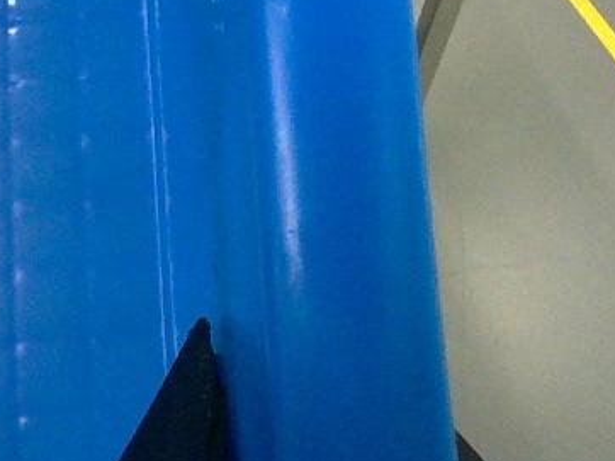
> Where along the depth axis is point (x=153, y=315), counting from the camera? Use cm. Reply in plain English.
The distance from the camera to point (x=153, y=315) is 22.2 cm.
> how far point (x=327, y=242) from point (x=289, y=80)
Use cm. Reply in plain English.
The distance separating point (x=327, y=242) and point (x=289, y=80) is roughly 1.6 cm.
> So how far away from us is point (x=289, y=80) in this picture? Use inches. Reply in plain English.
Point (x=289, y=80) is at a depth of 2.6 in.
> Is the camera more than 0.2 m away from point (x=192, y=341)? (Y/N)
N.
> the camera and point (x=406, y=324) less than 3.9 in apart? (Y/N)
Y.
